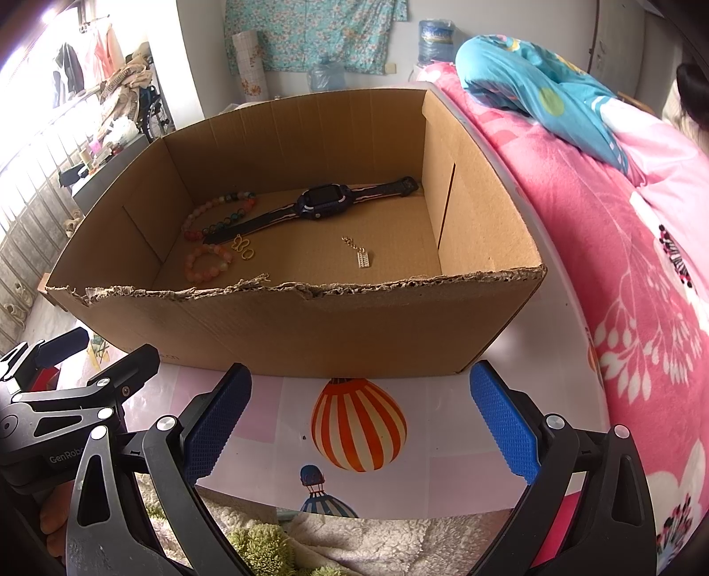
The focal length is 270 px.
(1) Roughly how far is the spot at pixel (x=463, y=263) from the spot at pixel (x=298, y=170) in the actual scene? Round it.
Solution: roughly 21 cm
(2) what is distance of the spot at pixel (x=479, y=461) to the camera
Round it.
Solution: roughly 14 cm
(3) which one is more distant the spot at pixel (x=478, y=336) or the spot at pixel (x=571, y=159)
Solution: the spot at pixel (x=571, y=159)
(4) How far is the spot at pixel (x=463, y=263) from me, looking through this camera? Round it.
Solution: roughly 16 cm
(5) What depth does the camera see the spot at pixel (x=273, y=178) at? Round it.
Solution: roughly 28 cm
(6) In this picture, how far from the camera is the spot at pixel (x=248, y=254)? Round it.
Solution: roughly 25 cm
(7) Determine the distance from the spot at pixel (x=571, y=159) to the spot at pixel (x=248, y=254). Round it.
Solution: roughly 45 cm
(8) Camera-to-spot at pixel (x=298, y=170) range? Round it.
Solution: roughly 28 cm
